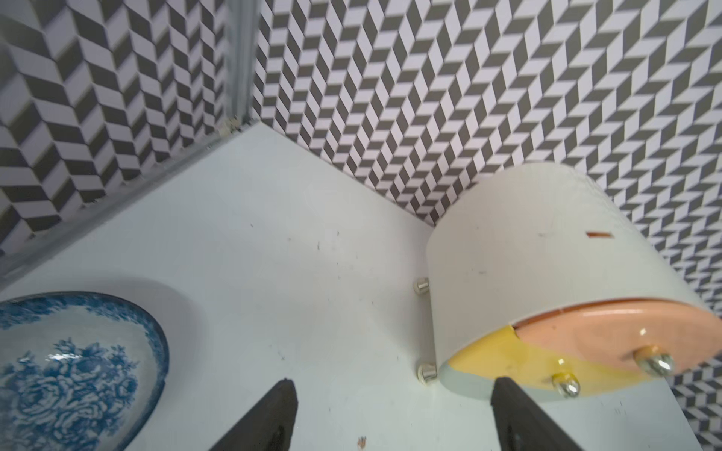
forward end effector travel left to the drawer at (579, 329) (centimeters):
7.5
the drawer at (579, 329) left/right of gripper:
right
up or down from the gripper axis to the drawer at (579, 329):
down
